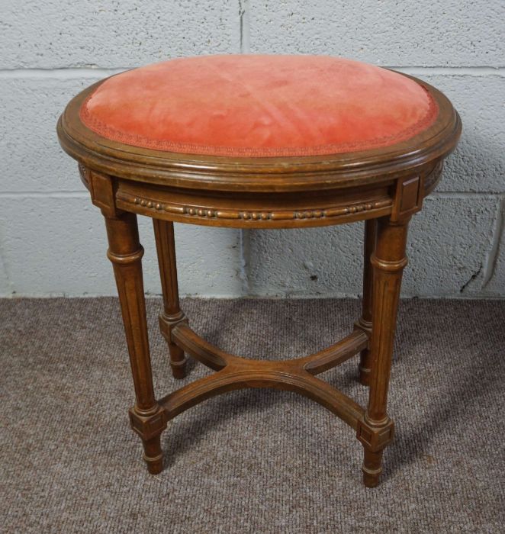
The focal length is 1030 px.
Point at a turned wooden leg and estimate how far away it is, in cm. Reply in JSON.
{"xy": [383, 343], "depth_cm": 136.8}
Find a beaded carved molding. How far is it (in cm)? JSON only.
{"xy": [252, 214], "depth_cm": 120.7}
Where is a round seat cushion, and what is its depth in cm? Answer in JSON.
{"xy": [259, 106], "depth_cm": 123.5}
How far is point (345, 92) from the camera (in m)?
1.27
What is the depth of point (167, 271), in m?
1.65
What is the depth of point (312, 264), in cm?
197.4
